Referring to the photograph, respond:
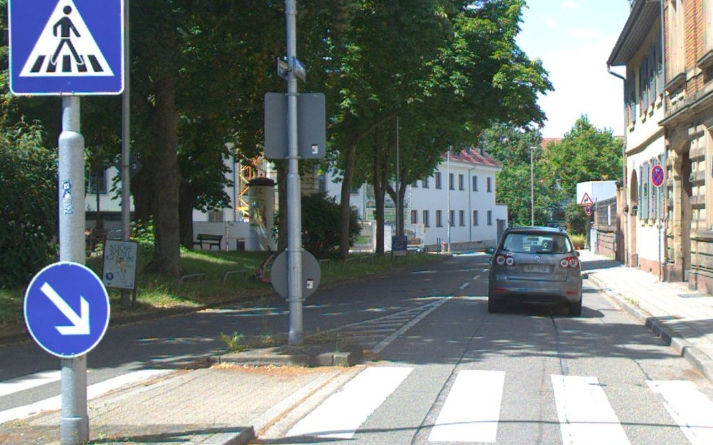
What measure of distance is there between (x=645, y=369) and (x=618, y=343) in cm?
281

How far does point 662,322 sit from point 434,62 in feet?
85.0

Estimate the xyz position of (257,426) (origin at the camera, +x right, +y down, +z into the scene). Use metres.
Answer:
(-0.75, 1.49, 8.36)

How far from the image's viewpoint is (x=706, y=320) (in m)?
17.1

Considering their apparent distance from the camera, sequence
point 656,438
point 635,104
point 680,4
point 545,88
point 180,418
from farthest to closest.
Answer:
point 545,88 > point 635,104 > point 680,4 > point 180,418 > point 656,438

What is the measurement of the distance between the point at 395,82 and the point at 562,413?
36.8m

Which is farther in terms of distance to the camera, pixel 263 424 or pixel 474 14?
pixel 474 14

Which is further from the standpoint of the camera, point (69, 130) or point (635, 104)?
point (635, 104)

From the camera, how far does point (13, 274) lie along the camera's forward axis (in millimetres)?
22105

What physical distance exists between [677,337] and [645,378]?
348 centimetres

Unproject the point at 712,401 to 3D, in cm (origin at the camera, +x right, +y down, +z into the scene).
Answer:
(339, 163, 999)

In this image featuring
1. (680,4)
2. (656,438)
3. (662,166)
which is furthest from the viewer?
(662,166)

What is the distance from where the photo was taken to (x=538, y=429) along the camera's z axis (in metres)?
8.30

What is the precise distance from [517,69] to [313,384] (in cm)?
3271

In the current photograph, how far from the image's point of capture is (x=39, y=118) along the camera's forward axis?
26.0m

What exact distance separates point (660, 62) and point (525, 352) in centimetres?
1999

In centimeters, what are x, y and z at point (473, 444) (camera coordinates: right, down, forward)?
(83, 152, 767)

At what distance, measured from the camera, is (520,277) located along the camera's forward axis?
62.1 feet

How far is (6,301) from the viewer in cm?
1938

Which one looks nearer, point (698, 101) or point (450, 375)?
point (450, 375)

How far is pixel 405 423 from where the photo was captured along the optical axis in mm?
8615

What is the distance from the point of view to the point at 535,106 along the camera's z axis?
142 ft

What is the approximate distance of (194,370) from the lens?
477 inches
